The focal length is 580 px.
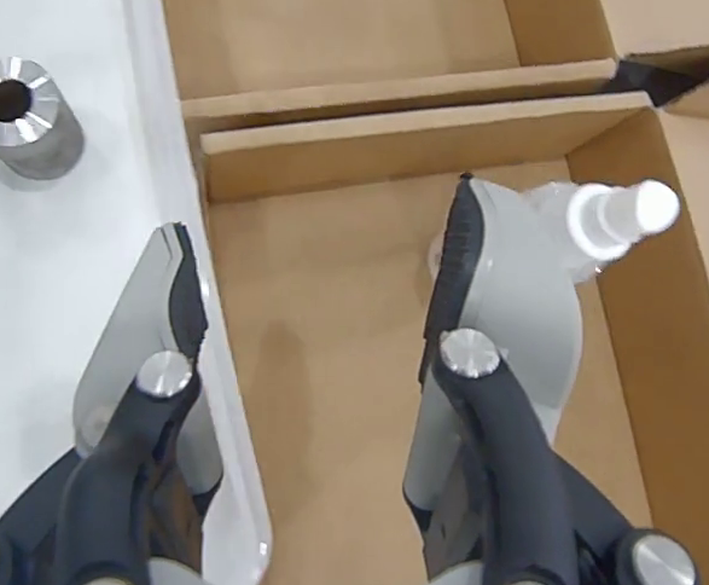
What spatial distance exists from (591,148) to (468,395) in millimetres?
264

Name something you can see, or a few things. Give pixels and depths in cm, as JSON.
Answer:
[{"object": "smaller silver collet", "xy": [19, 114], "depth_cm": 23.1}, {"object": "white bottle", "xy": [617, 215], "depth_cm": 17.9}]

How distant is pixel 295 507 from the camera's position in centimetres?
27.6

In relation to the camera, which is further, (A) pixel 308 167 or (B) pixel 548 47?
(B) pixel 548 47

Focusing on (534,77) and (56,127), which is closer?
(56,127)

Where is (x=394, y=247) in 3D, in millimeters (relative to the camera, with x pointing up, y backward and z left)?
(23, -298, -19)

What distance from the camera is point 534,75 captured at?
0.820 feet

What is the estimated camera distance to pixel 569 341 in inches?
3.89

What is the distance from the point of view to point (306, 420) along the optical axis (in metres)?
0.281

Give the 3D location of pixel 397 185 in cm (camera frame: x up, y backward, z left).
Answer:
(5.6, -30.1, -2.1)

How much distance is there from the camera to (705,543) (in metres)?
0.289

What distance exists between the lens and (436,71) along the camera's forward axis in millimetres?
311

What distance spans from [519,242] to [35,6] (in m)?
0.287

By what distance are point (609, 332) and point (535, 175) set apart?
0.096m

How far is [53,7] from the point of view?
0.272 metres

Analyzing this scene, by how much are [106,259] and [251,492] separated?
145mm

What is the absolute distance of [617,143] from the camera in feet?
0.945

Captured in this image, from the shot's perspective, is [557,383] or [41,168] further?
[41,168]
